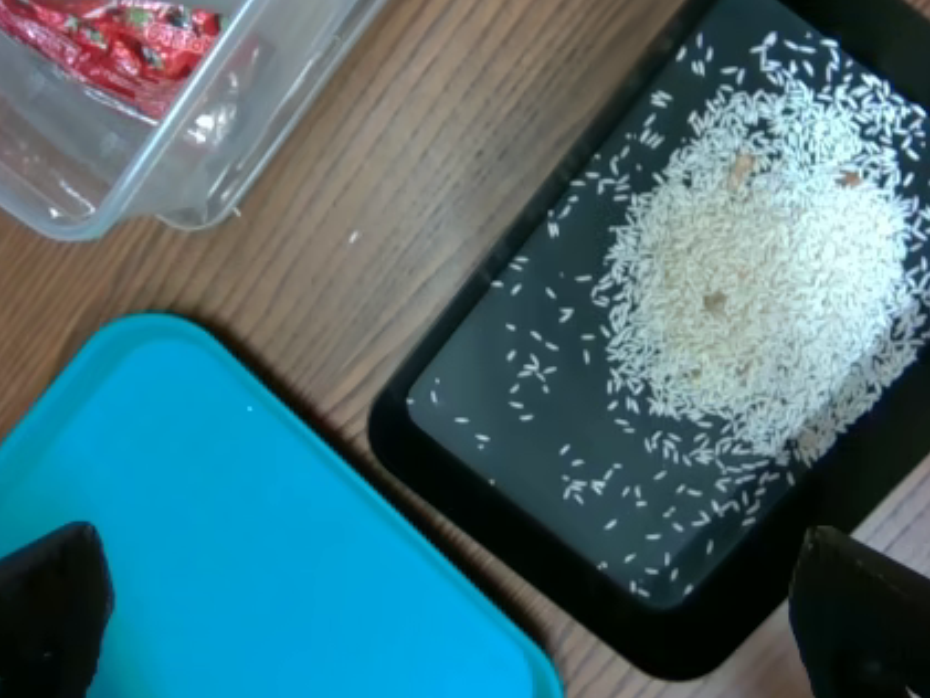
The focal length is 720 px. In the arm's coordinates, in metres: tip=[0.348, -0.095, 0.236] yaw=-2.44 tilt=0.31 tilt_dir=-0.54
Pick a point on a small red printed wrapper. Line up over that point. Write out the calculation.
Small red printed wrapper: at (127, 43)
Going straight down, the gripper lands at: (502, 305)
Gap right in the picture ≈ -0.169 m
Gap up in the picture ≈ 0.118 m
Picture right, in the arm's axes = (cos(yaw), sin(yaw)) = (cos(-2.44), sin(-2.44)) = (-0.764, -0.645)
Picture up, in the arm's axes = (-sin(yaw), cos(yaw)) = (0.645, -0.764)
Move = gap right · picture right + gap up · picture up = -0.169 · (-0.764, -0.645) + 0.118 · (0.645, -0.764) = (0.205, 0.019) m
Target = tip + move = (0.348, -0.095) + (0.205, 0.019) = (0.553, -0.076) m
Distance to move = √(0.205² + 0.019²) = 0.206 m
Lined up before the move (within 0.02 m)? 0.206 ≥ 0.02, so no
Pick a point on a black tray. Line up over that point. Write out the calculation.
Black tray: at (677, 635)
Going straight down, the gripper lands at: (502, 305)
Gap right in the picture ≈ 0.085 m
Gap up in the picture ≈ -0.153 m
Picture right, in the arm's axes = (cos(yaw), sin(yaw)) = (cos(-2.44), sin(-2.44)) = (-0.764, -0.645)
Picture up, in the arm's axes = (-sin(yaw), cos(yaw)) = (0.645, -0.764)
Move = gap right · picture right + gap up · picture up = 0.085 · (-0.764, -0.645) + (-0.153) · (0.645, -0.764) = (-0.164, 0.062) m
Target = tip + move = (0.348, -0.095) + (-0.164, 0.062) = (0.184, -0.033) m
Distance to move = √((-0.164)² + 0.062²) = 0.175 m
Lined up before the move (within 0.02 m)? 0.175 ≥ 0.02, so no
